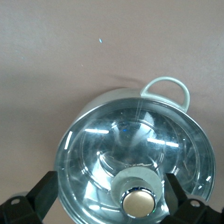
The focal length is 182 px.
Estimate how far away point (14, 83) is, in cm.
36.7
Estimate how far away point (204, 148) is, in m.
0.266
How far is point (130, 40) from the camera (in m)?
0.353
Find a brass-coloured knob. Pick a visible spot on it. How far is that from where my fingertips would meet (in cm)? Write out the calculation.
Where the fingertips would meet: pixel (111, 182), depth ≈ 16.4 cm
Brass-coloured knob: pixel (137, 203), depth ≈ 20.9 cm
Ahead = object depth − fingertip depth = 20.9 − 16.4 = 4.5 cm
Right of the fingertips ≈ 2.7 cm
Down from the fingertips ≈ 4.2 cm
Total distance = √(ahead² + right² + down²) = √(4.5² + 2.7² + 4.2²) = 6.7 cm
